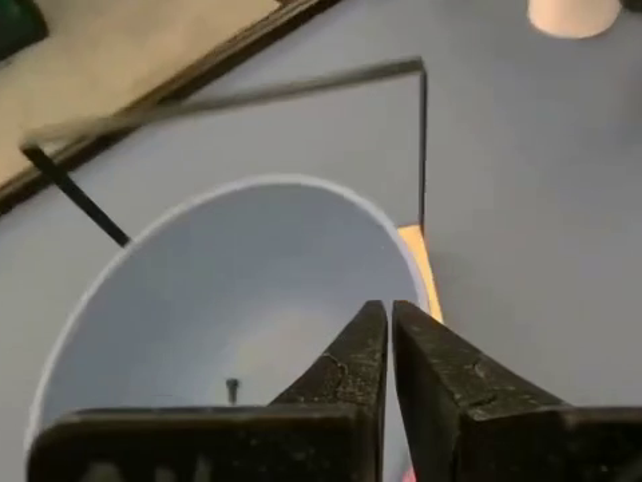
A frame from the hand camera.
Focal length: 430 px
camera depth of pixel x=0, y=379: 14 inches
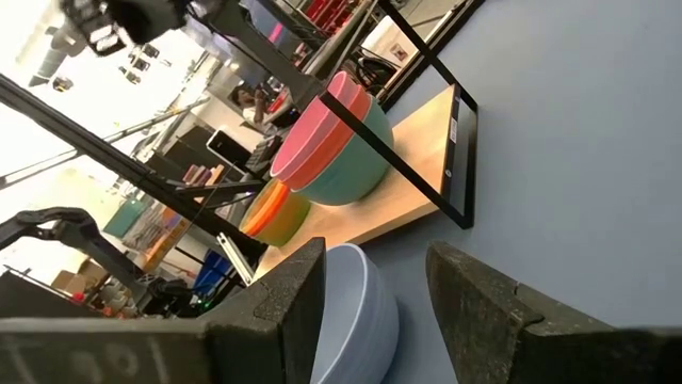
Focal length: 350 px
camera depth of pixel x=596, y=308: 7 inches
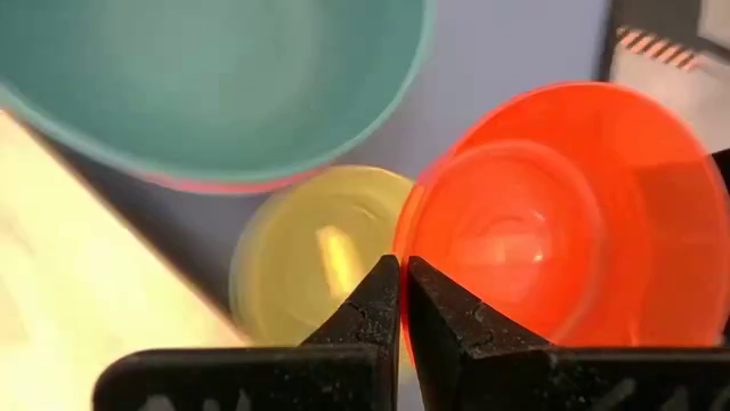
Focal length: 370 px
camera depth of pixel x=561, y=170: 6 inches
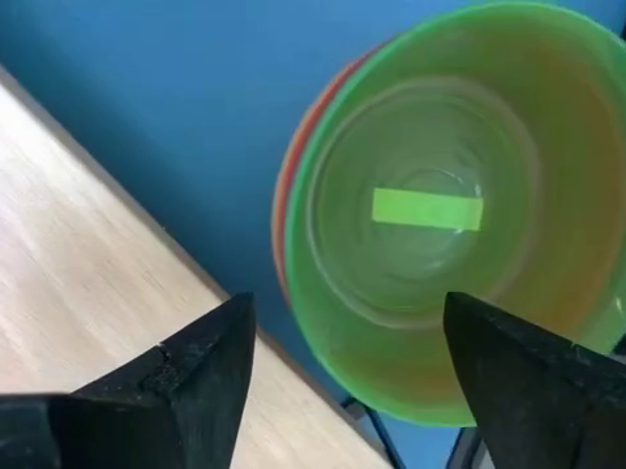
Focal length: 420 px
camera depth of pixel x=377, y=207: 6 inches
